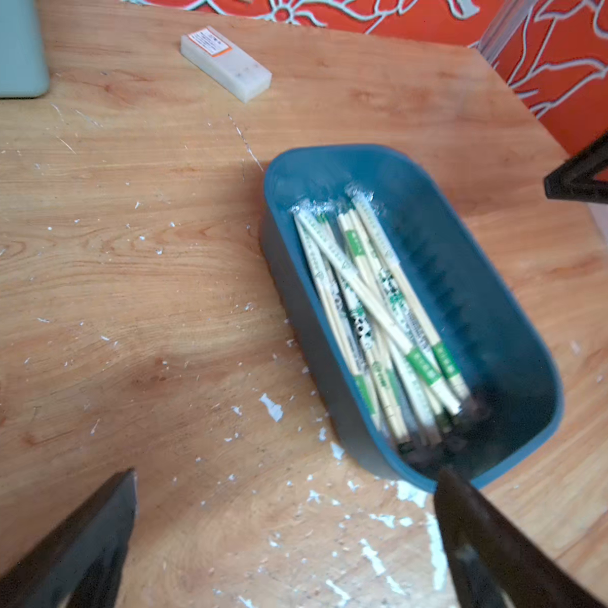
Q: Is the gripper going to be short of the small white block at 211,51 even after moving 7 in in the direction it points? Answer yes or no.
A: yes
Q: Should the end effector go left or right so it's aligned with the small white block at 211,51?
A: left
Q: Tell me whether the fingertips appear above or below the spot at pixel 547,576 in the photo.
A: above
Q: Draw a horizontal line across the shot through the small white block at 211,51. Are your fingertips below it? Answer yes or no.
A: yes
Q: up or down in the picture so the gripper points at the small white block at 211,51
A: up
